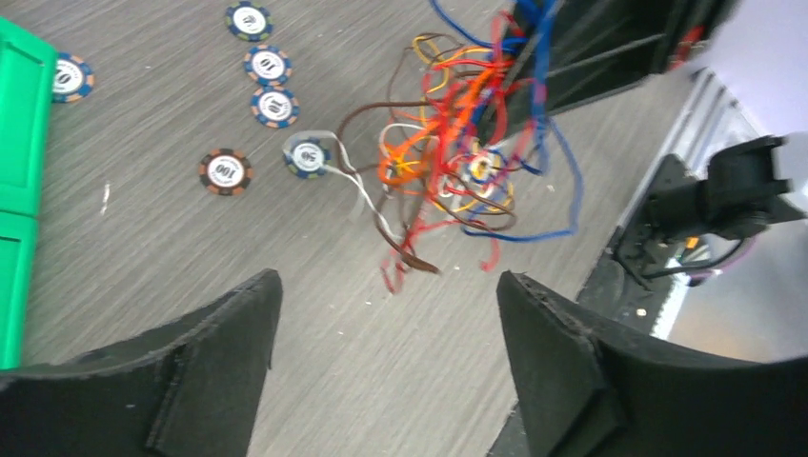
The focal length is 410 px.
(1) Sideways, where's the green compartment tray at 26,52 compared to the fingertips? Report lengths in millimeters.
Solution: 240 millimeters left
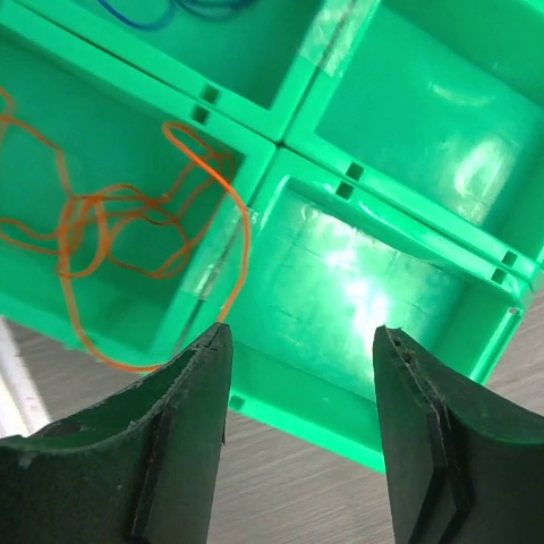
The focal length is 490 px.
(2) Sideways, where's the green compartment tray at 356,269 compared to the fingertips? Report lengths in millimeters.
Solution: 28 millimeters right
